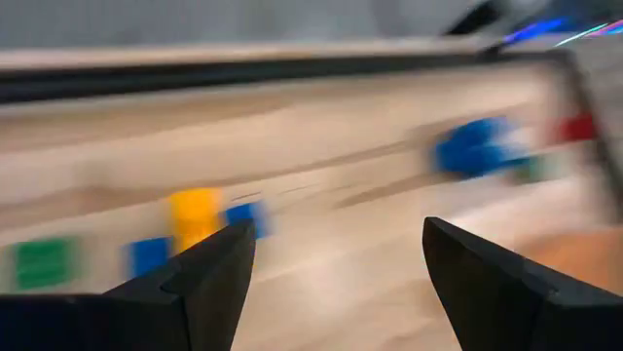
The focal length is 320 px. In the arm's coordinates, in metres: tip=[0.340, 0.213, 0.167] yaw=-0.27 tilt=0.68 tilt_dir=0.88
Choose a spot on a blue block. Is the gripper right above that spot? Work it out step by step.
Blue block: pixel (150, 250)
Going straight down, the gripper lands at: (261, 251)
Offset right in the image ≈ -0.087 m
Offset up in the image ≈ 0.000 m
Image right, in the arm's axes = (cos(yaw), sin(yaw)) = (cos(-0.27), sin(-0.27)) = (0.964, -0.267)
Image up, in the arm's axes = (-sin(yaw), cos(yaw)) = (0.267, 0.964)
Move = offset right × image right + offset up × image up = -0.087 × (0.964, -0.267) + 0.000 × (0.267, 0.964) = (-0.084, 0.023) m
Goal = tip + move = (0.340, 0.213) + (-0.084, 0.023) = (0.256, 0.236) m
Length of the move = √((-0.084)² + 0.023²) = 0.087 m
Lined up (within 0.02 m)? 0.087 ≥ 0.02, so no
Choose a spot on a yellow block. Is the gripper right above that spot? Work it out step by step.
Yellow block: pixel (196, 203)
Going straight down, the gripper lands at: (261, 251)
Offset right in the image ≈ -0.056 m
Offset up in the image ≈ 0.032 m
Image right, in the arm's axes = (cos(yaw), sin(yaw)) = (cos(-0.27), sin(-0.27)) = (0.964, -0.267)
Image up, in the arm's axes = (-sin(yaw), cos(yaw)) = (0.267, 0.964)
Move = offset right × image right + offset up × image up = -0.056 × (0.964, -0.267) + 0.032 × (0.267, 0.964) = (-0.045, 0.046) m
Goal = tip + move = (0.340, 0.213) + (-0.045, 0.046) = (0.295, 0.259) m
Length of the move = √((-0.045)² + 0.046²) = 0.064 m
Lined up (within 0.02 m)? 0.064 ≥ 0.02, so no
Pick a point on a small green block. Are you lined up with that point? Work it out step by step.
Small green block: pixel (44, 256)
Going straight down, the gripper lands at: (261, 251)
Offset right in the image ≈ -0.154 m
Offset up in the image ≈ -0.005 m
Image right, in the arm's axes = (cos(yaw), sin(yaw)) = (cos(-0.27), sin(-0.27)) = (0.964, -0.267)
Image up, in the arm's axes = (-sin(yaw), cos(yaw)) = (0.267, 0.964)
Move = offset right × image right + offset up × image up = -0.154 × (0.964, -0.267) + (-0.005) × (0.267, 0.964) = (-0.150, 0.036) m
Goal = tip + move = (0.340, 0.213) + (-0.150, 0.036) = (0.190, 0.249) m
Length of the move = √((-0.150)² + 0.036²) = 0.154 m
Lined up (within 0.02 m)? 0.154 ≥ 0.02, so no
